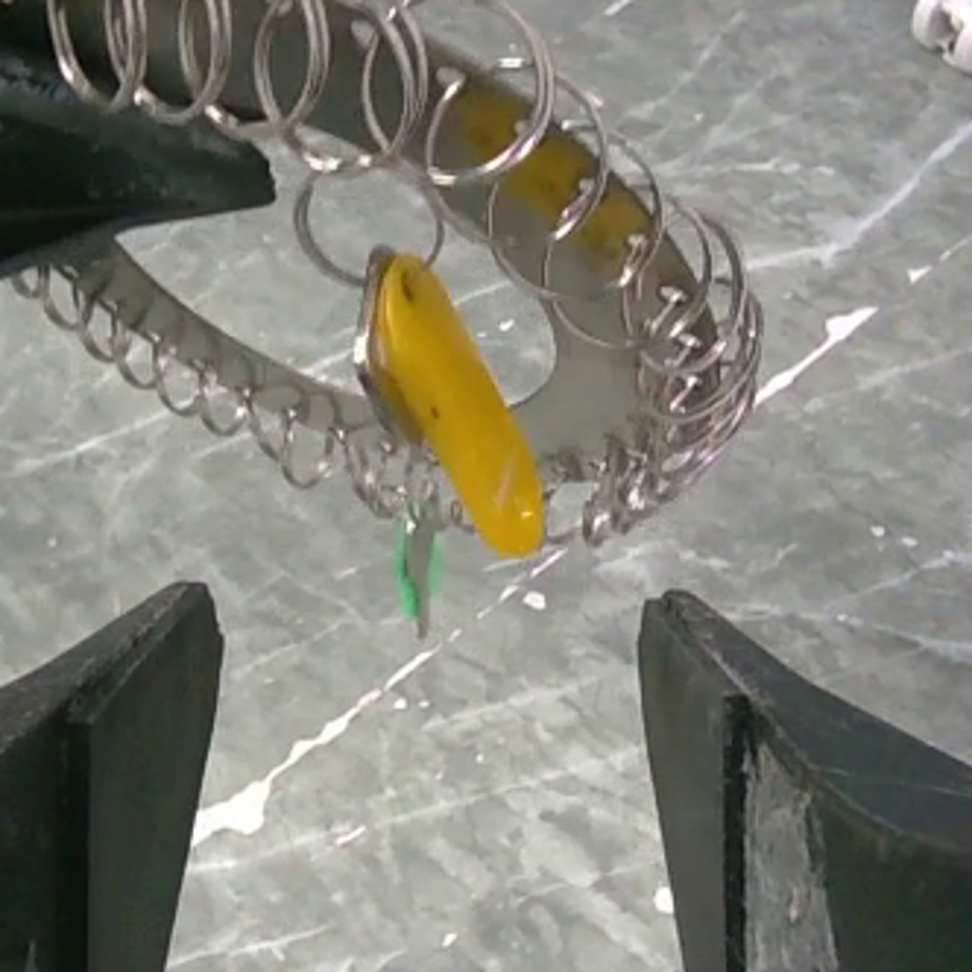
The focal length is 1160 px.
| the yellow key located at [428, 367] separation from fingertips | 3.0 cm |
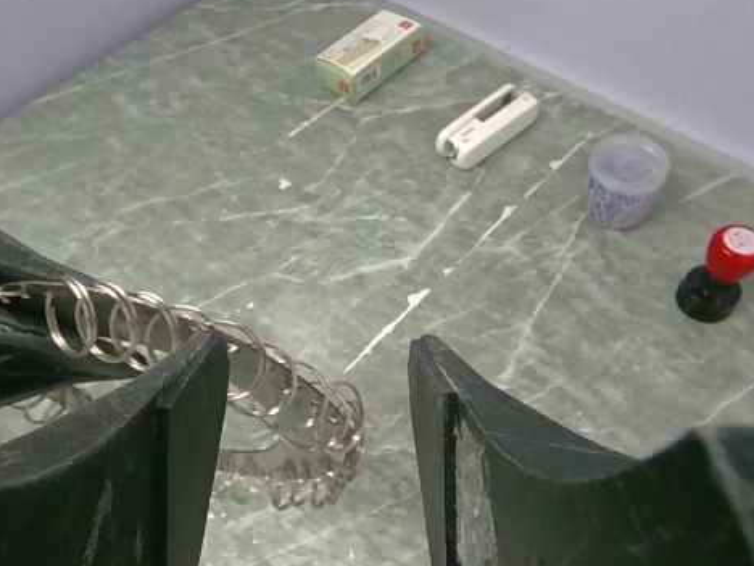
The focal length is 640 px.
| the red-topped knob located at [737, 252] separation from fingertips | 38.2 cm |
